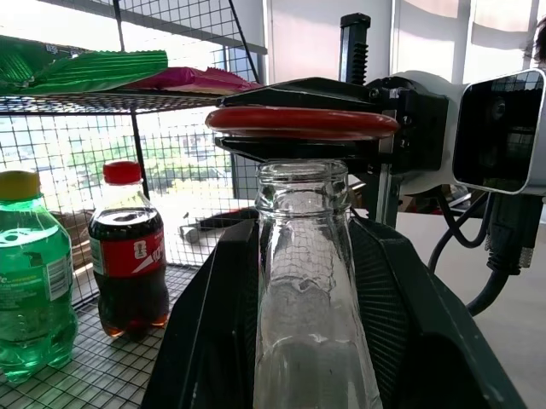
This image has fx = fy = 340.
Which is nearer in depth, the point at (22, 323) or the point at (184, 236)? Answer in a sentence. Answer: Depth-wise, of the point at (22, 323) and the point at (184, 236), the nearer is the point at (22, 323).
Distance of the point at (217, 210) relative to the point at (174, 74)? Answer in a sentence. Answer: The straight-line distance between the point at (174, 74) and the point at (217, 210) is 0.452 m.
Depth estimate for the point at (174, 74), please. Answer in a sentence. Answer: From the lens, the point at (174, 74) is about 0.199 m away.
